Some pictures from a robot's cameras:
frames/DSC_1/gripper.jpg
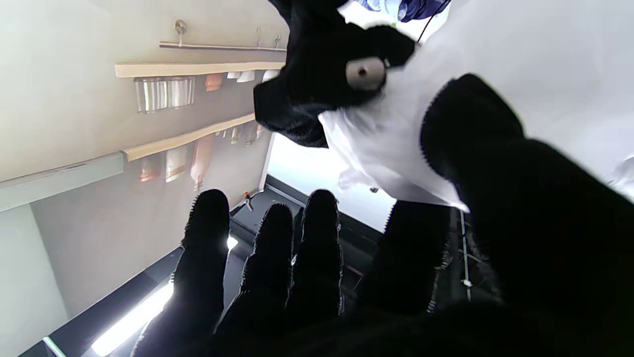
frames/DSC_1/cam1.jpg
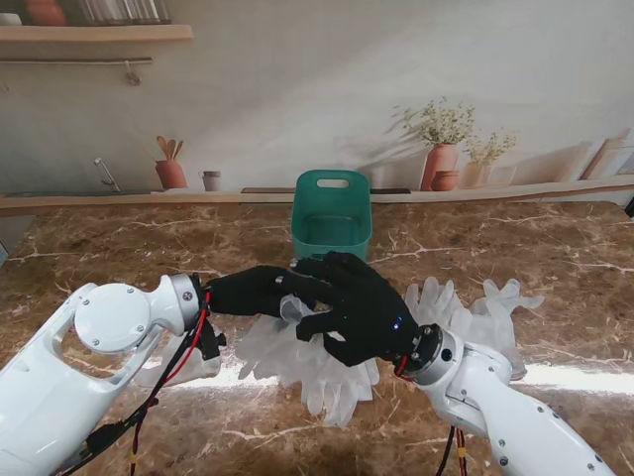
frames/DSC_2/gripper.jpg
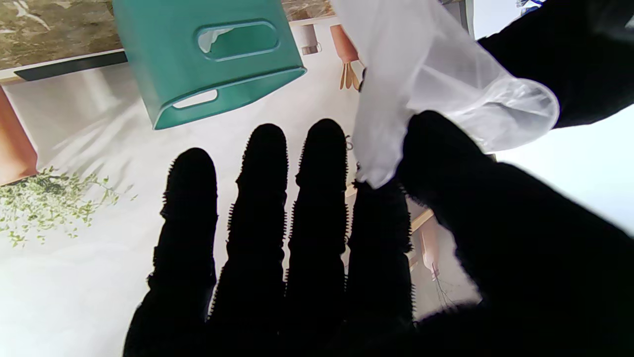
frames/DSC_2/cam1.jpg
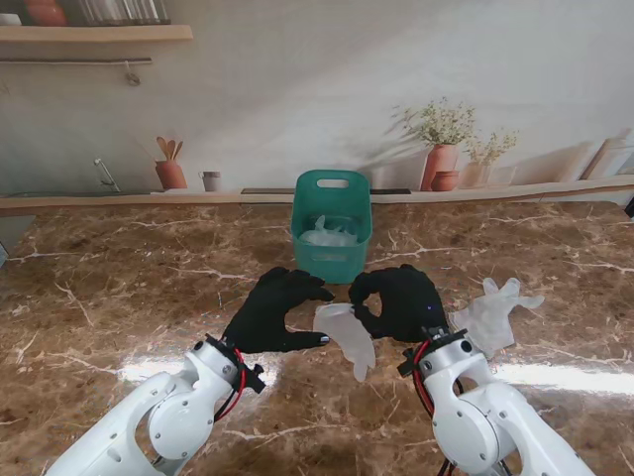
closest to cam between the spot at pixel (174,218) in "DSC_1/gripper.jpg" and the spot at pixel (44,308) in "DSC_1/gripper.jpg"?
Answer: the spot at pixel (44,308) in "DSC_1/gripper.jpg"
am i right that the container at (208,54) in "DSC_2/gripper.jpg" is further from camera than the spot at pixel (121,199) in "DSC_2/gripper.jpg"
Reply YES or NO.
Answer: NO
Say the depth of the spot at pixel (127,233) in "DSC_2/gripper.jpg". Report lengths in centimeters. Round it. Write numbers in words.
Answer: fifty-four centimetres
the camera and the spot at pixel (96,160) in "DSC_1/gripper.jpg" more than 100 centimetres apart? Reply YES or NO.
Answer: NO
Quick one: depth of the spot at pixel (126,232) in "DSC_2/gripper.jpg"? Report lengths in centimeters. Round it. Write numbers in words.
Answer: fifty-four centimetres
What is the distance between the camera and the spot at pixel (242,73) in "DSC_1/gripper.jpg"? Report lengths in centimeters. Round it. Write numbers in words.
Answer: eighty-seven centimetres
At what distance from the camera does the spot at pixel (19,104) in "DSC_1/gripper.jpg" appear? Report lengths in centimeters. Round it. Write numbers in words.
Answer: forty-five centimetres
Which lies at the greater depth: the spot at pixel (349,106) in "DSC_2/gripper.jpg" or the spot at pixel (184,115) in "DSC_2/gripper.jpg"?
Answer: the spot at pixel (349,106) in "DSC_2/gripper.jpg"
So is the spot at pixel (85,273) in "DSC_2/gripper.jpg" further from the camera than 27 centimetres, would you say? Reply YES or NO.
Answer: YES
